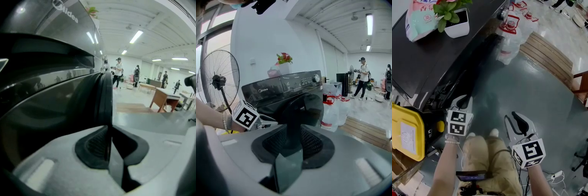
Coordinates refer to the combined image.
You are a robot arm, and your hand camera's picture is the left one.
Q1. Work out how far point (127, 106) is from the camera's viewpoint. A rough figure will do.
A1. Somewhere near 4 feet.

Q2. What depth does the camera see point (129, 96) at? A rough figure will do.
A2. 7 feet, roughly.

Q3. Please tell me the depth of point (147, 78) as seen from the camera. A rough figure will do.
A3. I'd estimate 13 feet.

